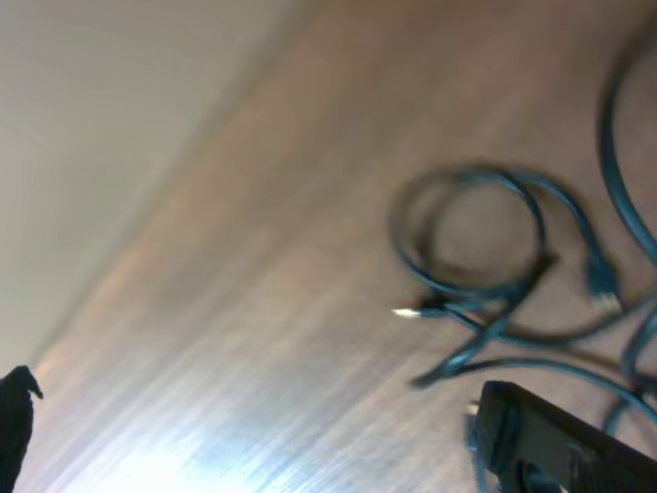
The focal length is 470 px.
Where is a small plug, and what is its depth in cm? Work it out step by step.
Position in the image: (603, 287)
Endpoints: (599, 257), (606, 313)
Size in pixels = sqrt((606 - 599)**2 + (313 - 257)**2) = 56 px
Physical size ~ 3.4 cm
Distance from the camera = focal length * physical size / size in pixels = 470 * 3.4 / 56 = 28.5 cm
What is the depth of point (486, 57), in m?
0.34
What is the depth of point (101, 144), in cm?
36.6
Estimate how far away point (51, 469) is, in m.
0.44
